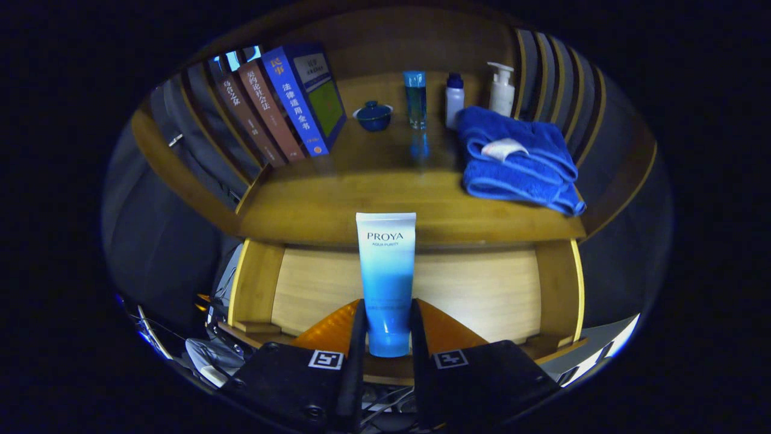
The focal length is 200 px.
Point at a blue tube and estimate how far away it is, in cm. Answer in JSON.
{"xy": [387, 229], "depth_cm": 11.4}
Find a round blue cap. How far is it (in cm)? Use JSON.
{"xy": [389, 344], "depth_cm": 11.7}
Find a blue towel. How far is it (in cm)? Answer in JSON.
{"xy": [485, 127], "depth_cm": 20.0}
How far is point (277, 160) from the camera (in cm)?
31.2
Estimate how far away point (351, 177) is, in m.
0.280
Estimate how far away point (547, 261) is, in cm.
24.0
